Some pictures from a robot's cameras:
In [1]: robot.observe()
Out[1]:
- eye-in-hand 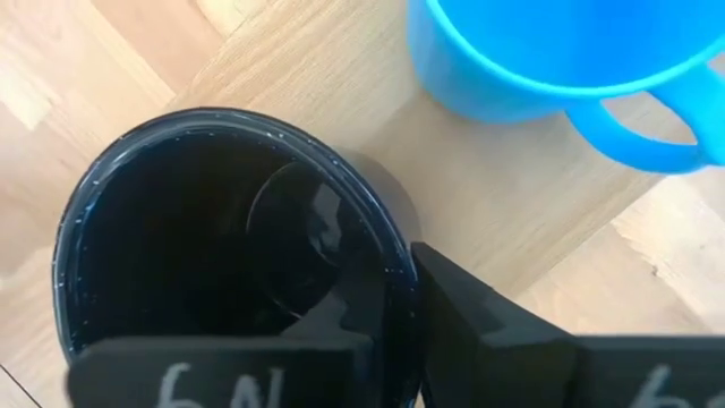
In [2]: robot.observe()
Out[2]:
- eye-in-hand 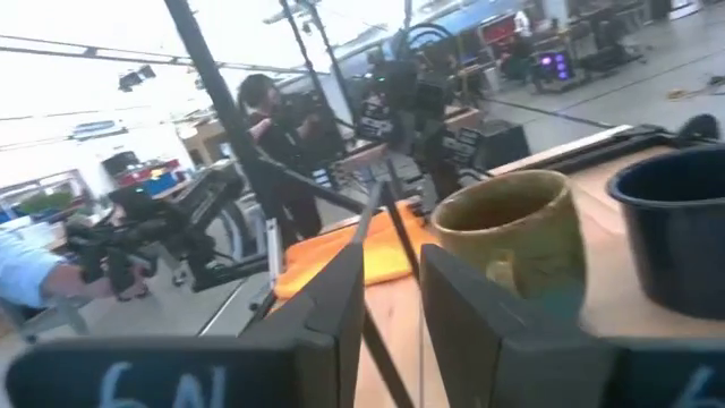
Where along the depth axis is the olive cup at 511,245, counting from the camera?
8.8 inches.
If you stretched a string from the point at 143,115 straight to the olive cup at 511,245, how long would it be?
184.9 inches.
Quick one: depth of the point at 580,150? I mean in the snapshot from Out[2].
27.2 inches.
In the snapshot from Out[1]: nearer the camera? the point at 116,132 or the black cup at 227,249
The black cup at 227,249.
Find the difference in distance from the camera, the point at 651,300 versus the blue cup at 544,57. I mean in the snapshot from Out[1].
1.9 inches.
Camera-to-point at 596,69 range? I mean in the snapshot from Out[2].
163.9 inches.
